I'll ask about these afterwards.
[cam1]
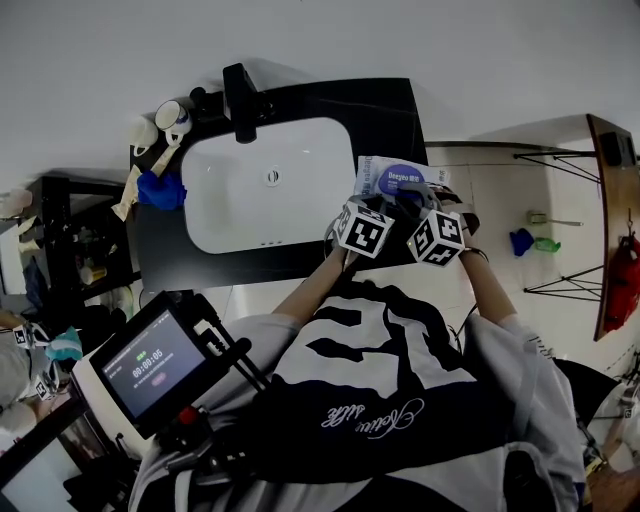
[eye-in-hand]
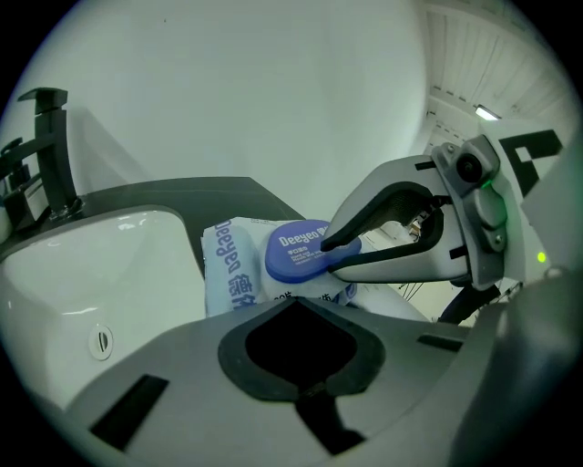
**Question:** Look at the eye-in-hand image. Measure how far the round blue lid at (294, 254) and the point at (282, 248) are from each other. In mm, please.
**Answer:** around 12 mm

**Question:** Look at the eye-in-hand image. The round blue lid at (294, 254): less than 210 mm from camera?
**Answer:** yes

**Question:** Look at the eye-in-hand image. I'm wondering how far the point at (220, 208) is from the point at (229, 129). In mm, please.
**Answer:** around 186 mm

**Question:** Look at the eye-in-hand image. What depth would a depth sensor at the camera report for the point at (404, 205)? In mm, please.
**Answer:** around 98 mm

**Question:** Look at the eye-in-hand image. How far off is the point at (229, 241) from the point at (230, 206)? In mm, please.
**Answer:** around 113 mm

